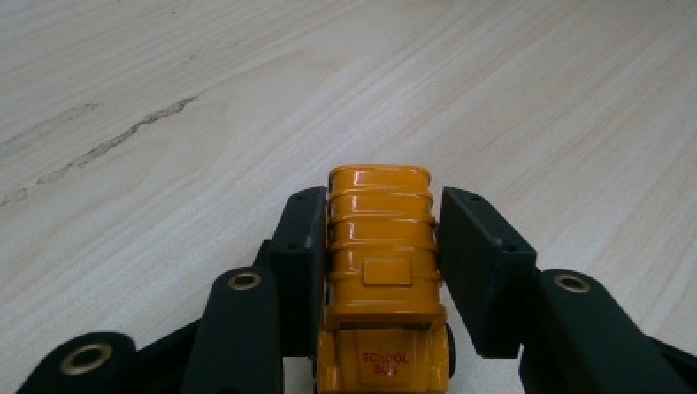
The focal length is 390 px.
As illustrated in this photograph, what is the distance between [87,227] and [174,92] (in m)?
0.066

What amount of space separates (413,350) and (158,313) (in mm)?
85

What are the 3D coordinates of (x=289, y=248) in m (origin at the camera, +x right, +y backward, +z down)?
(-0.011, -0.074, 0.010)

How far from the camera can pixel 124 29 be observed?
0.600 feet

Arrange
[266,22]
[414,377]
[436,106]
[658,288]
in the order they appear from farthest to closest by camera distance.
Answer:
[266,22] → [436,106] → [658,288] → [414,377]

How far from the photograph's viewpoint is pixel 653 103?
0.175 m

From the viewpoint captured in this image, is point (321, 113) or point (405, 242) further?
point (321, 113)

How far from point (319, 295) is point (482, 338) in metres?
0.034

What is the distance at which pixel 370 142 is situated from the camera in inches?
6.25

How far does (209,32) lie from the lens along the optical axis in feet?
0.604

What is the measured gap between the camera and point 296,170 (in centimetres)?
15.1

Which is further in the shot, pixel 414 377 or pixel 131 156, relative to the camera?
pixel 131 156

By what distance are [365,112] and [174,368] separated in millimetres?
126

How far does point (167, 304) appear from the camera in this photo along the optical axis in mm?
126

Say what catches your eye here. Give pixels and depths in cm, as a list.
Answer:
- bus (382, 272): 8.8 cm

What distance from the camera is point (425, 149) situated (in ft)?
0.519

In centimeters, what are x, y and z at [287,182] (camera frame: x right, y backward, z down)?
(-2.3, -14.8, -0.5)

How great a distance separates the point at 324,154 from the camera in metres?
0.155
